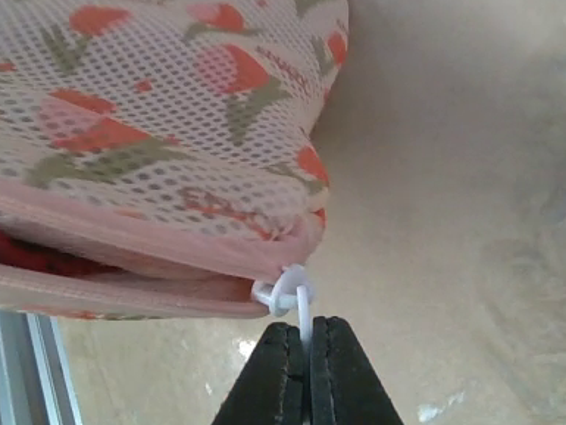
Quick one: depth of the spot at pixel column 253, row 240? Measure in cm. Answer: Somewhere near 11.1 cm.
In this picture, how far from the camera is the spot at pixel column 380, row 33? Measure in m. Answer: Approximately 0.273 m.
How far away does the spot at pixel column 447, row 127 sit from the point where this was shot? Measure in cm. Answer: About 24.0 cm from the camera.
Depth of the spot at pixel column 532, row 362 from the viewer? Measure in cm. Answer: Approximately 19.7 cm.
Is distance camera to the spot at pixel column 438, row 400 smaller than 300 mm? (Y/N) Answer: Y
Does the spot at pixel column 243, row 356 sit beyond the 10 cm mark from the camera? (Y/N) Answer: Y
